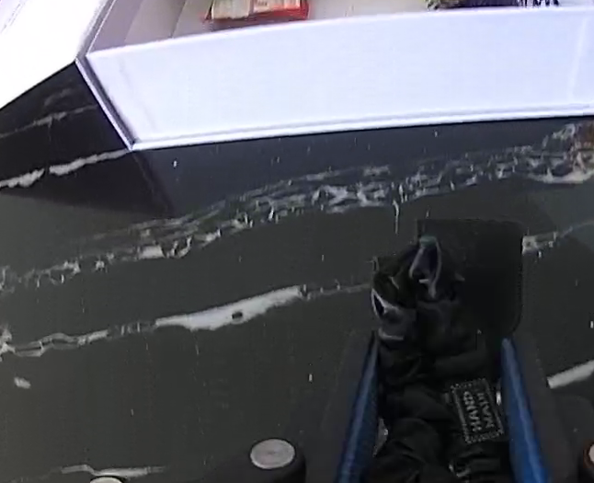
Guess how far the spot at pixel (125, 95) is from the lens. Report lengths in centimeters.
24cm
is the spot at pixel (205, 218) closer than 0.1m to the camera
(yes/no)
no
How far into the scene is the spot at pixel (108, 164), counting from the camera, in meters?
0.27m
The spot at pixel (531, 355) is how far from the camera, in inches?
4in
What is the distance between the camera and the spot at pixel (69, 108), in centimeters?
30cm
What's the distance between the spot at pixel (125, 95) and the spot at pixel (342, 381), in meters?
0.19m
